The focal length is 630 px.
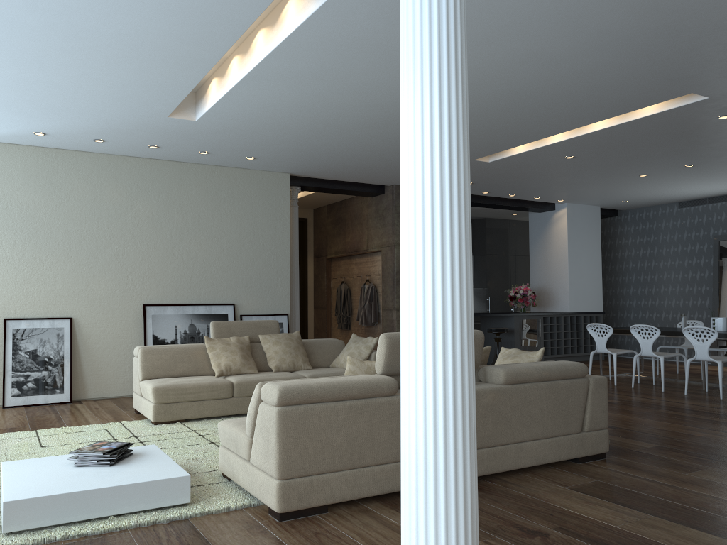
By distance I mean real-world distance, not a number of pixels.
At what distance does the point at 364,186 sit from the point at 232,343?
13.5ft

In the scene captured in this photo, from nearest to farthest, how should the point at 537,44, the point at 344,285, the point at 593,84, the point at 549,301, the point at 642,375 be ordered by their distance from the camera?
the point at 537,44, the point at 593,84, the point at 642,375, the point at 344,285, the point at 549,301

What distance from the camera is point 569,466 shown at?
14.1ft

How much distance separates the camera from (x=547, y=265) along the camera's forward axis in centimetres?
1223

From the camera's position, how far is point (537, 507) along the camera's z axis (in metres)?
3.44

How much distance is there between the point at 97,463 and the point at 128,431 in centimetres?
194

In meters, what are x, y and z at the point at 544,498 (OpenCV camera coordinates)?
(1.03, 1.30, 3.61)

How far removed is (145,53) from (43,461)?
115 inches

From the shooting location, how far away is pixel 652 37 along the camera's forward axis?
14.7 feet

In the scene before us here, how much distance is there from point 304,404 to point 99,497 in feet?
3.74

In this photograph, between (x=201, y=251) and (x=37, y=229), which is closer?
(x=37, y=229)

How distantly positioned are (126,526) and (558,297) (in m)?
10.1

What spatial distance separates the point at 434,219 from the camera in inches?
56.9

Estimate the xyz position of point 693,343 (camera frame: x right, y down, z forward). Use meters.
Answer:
(3.94, 0.84, 7.50)

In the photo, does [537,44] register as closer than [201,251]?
Yes

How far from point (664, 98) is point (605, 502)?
3.96 m

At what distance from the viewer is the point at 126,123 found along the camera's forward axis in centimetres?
649

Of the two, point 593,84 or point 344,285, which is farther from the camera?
point 344,285

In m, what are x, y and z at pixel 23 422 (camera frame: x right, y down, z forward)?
(-3.28, 1.45, 6.09)

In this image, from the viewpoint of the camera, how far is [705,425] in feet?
18.7

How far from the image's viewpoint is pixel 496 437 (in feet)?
13.1

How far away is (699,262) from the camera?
11.5 metres

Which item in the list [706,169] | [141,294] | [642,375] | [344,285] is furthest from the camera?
[344,285]
